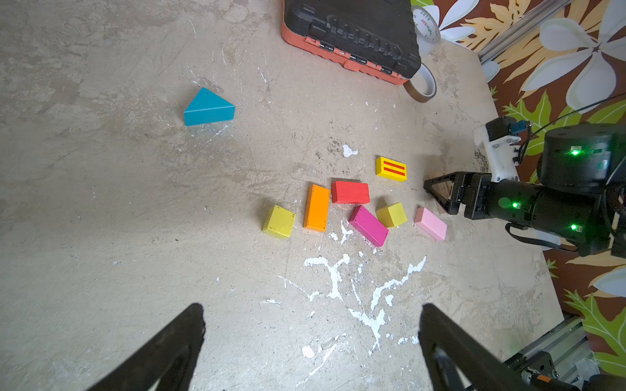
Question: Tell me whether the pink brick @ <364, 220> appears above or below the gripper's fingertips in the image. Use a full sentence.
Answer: In the image, the pink brick @ <364, 220> is above the gripper's fingertips.

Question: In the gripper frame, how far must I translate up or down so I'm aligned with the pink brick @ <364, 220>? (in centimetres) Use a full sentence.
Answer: In the end effector's frame, the vertical correction needed to align with the pink brick @ <364, 220> is 9.5 cm down.

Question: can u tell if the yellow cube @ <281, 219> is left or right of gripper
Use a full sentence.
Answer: From the hand's current position, the yellow cube @ <281, 219> is to the left.

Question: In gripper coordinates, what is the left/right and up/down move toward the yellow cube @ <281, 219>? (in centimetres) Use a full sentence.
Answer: The sideways and vertical offset from the gripper's axis to the yellow cube @ <281, 219> is 3.3 cm to the left and 5.6 cm down.

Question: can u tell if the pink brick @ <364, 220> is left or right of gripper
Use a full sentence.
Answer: From the hand's current position, the pink brick @ <364, 220> is to the right.

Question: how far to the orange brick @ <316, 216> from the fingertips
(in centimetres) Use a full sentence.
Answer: The Euclidean distance from the gripper fingertips to the orange brick @ <316, 216> is 20.7 cm.

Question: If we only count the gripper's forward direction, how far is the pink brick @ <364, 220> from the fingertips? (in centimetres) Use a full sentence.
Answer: To be level with the pink brick @ <364, 220>, the gripper must still advance 21.5 cm.

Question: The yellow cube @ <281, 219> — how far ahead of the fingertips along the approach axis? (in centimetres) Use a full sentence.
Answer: Along the gripper's pointing direction, the yellow cube @ <281, 219> lies ahead of the fingertips by 16.0 cm.

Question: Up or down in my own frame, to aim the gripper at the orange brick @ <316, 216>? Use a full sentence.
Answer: In the end effector's frame, pointing straight at the orange brick @ <316, 216> requires the gripper to move down.

